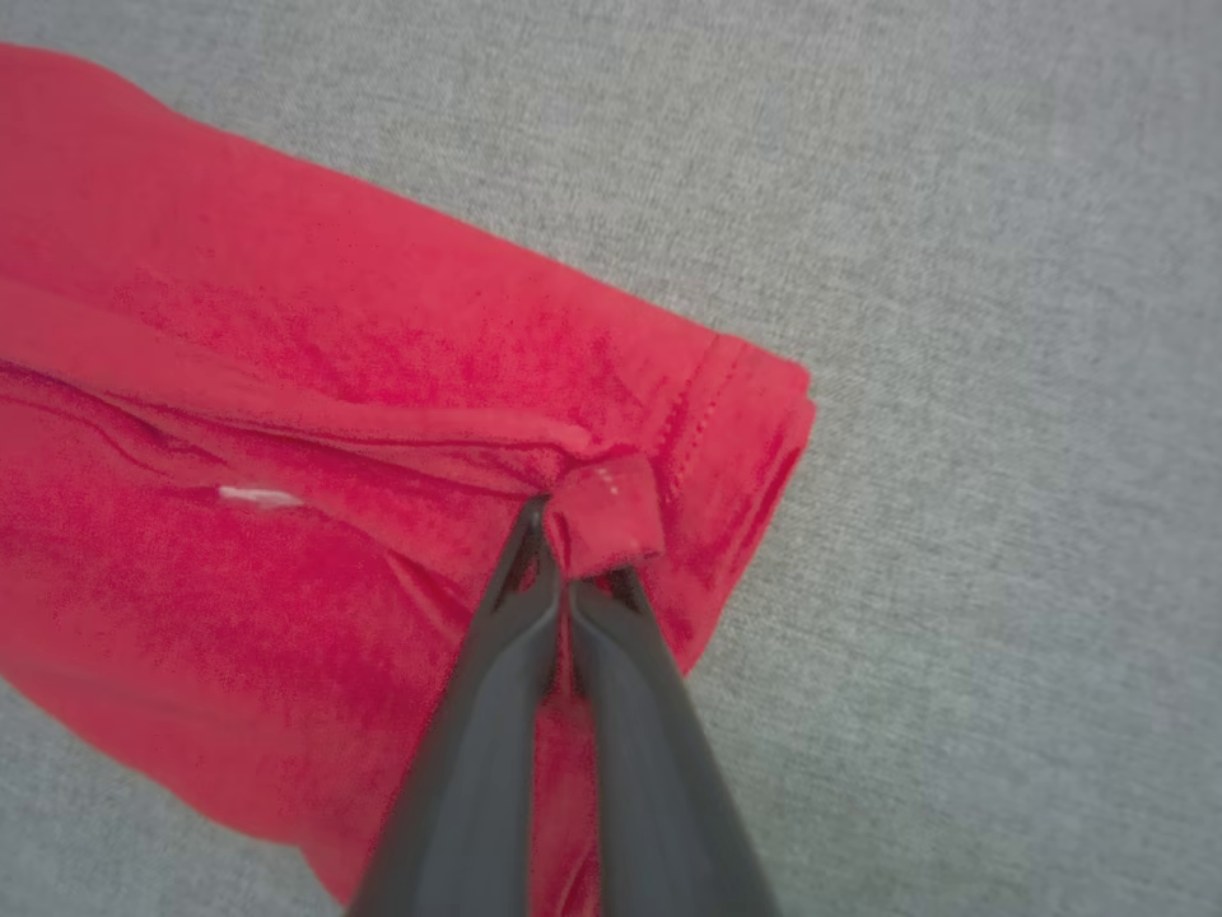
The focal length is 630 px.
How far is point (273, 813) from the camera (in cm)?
12.0
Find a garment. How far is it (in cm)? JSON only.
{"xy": [164, 399], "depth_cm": 12.2}
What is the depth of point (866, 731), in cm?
11.3
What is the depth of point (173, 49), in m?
0.147
